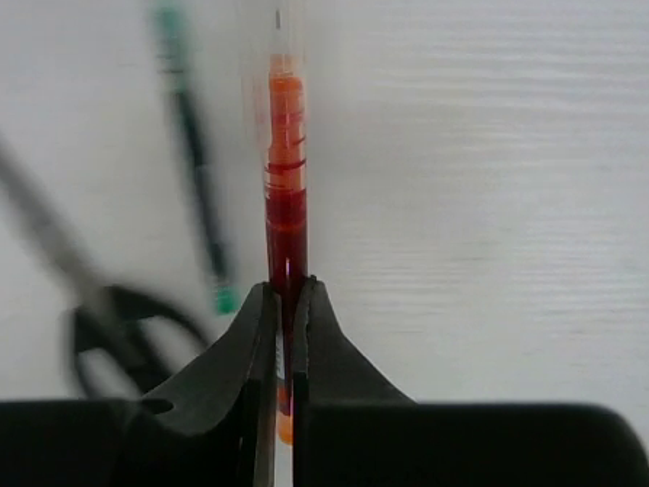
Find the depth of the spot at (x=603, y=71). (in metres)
0.179 m.
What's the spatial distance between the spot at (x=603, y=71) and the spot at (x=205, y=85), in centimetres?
13.0 cm.
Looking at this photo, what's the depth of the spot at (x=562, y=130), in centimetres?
18.7 cm.
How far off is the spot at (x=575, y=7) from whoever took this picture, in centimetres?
17.3 cm.
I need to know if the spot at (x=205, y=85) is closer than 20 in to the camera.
Yes.
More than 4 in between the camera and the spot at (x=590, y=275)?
Yes.
